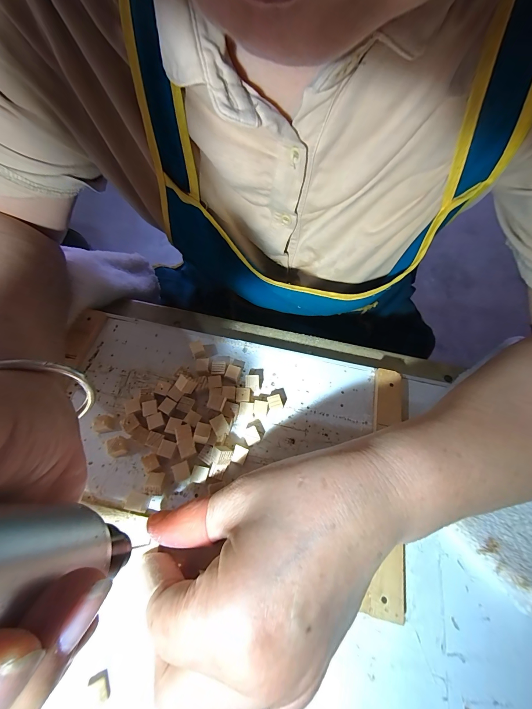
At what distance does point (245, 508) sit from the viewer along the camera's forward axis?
13.2 cm

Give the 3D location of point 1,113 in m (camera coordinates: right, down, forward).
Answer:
(-0.160, -0.146, 0.172)

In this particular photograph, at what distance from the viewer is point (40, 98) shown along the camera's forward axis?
0.171 m

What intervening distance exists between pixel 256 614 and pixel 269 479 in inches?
1.92

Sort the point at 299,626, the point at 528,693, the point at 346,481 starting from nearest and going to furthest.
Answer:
the point at 299,626 → the point at 346,481 → the point at 528,693

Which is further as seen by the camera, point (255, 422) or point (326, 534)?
point (255, 422)

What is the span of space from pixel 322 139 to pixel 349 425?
0.186 m

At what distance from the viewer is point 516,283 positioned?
1.077 m

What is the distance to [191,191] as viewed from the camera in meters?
0.208

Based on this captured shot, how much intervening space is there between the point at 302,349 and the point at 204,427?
0.376 feet

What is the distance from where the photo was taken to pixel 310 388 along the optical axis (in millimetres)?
226

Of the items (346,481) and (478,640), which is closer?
(346,481)

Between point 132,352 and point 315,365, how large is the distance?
15.2cm

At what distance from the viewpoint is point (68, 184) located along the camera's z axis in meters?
0.219

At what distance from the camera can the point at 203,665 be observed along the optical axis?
0.096 metres

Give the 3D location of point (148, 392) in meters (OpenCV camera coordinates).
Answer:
(-0.087, 0.028, 0.210)

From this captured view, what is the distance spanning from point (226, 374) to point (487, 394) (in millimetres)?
165

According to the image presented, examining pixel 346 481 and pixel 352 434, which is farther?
pixel 352 434

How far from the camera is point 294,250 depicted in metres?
0.249

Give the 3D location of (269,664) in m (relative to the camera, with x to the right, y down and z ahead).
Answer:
(0.001, 0.102, 0.094)

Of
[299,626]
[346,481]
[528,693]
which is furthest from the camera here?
[528,693]

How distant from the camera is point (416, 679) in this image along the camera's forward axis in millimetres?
150

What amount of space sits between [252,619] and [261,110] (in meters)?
0.217
